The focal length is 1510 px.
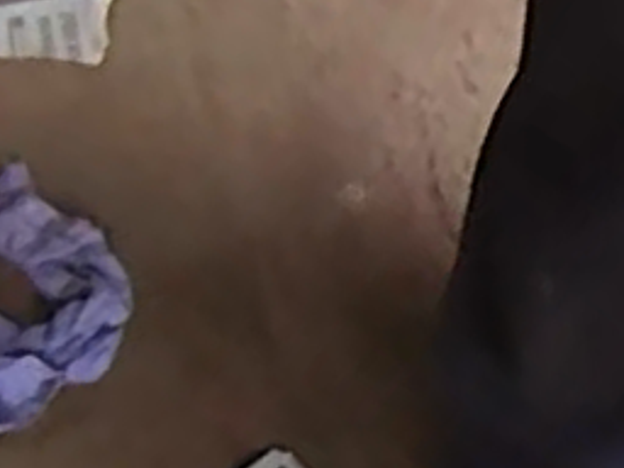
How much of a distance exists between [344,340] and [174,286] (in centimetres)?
12.7

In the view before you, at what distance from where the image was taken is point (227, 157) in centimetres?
111.0

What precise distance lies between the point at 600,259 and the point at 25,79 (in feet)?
2.584

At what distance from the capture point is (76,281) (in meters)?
1.046

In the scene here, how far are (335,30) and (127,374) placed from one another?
0.329 metres

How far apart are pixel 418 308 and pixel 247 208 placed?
149mm

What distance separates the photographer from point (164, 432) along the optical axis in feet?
3.231

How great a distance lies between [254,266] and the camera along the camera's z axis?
3.459 ft

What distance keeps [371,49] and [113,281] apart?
0.275 m

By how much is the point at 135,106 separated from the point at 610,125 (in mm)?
727

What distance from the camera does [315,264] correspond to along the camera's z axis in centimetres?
105.4

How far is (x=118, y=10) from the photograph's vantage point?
1213 millimetres

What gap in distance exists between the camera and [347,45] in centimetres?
115.7

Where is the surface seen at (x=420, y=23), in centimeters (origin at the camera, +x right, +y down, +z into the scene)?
(8.3, -16.2, 115.5)

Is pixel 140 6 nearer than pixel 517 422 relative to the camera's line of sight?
No

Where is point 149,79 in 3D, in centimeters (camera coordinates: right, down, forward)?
(-12.5, -12.0, 117.2)

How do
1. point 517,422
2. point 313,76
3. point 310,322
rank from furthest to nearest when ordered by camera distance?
point 313,76 → point 310,322 → point 517,422

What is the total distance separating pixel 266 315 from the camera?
40.62 inches

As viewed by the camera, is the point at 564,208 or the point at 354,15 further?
the point at 354,15

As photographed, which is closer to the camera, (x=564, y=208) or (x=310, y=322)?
(x=564, y=208)

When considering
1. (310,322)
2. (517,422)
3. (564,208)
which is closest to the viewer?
(564,208)

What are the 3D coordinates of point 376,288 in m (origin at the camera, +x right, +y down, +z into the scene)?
(0.045, 0.038, 1.038)

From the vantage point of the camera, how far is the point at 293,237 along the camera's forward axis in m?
1.068
